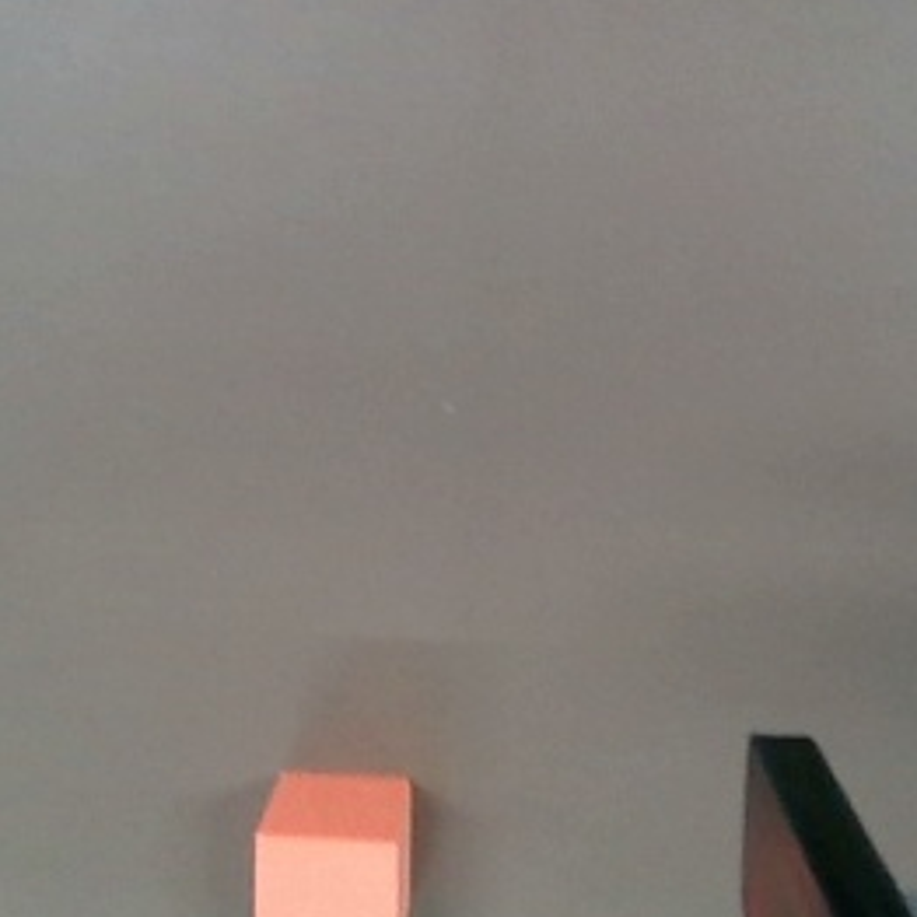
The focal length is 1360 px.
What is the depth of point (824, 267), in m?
0.590
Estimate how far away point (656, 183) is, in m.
0.591
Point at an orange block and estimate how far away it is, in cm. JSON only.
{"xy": [337, 831], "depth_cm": 57.5}
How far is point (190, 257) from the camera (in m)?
0.605
